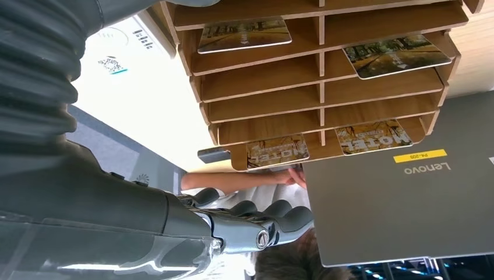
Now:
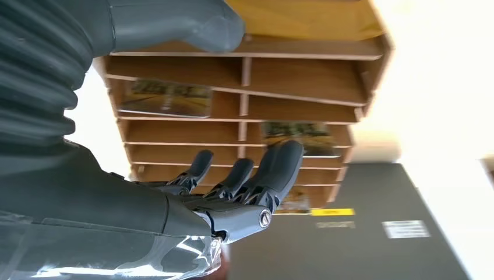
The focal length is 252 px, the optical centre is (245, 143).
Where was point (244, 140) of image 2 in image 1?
[323, 75]
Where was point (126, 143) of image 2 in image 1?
[201, 102]
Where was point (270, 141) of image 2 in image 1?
[359, 64]
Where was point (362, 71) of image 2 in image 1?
out of view
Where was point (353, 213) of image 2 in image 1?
[445, 153]
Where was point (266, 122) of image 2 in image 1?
[349, 46]
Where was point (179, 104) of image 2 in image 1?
[256, 37]
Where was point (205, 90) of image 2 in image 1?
[278, 20]
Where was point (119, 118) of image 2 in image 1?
[191, 75]
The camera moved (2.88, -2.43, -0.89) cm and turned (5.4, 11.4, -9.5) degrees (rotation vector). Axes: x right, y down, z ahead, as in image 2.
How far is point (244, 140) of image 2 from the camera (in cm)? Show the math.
Match in image 1: (323, 75)
Lens distortion: small
Without the rotation = (323, 75) rotated by (-5.4, -11.4, 9.5) degrees = (277, 111)
Disparity in x = 277 - 244 = 33 px
Pixels from centre = 277 - 245 = 32 px
Depth = (focal length * move right - pixels from centre * move ahead) / disparity = (252 * 2.88 - 32 * (-0.89)) / 33 = (725.76 - (-28.48)) / 33 = 754.24 / 33 = 22.9 cm
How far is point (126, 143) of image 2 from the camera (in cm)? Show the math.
Match in image 1: (201, 102)
Lens distortion: small
Without the rotation = (201, 102) rotated by (-5.4, -11.4, 9.5) degrees = (154, 113)
Disparity in y = 113 - 143 = -30 px
Pixels from centre = 113 - 143 = -30 px
Depth = (focal length * move down - pixels from centre * move ahead) / disparity = (252 * (-2.43) - (-30) * (-0.89)) / (-30) = (-612.36 - 26.7) / (-30) = -639.06 / (-30) = 21.3 cm
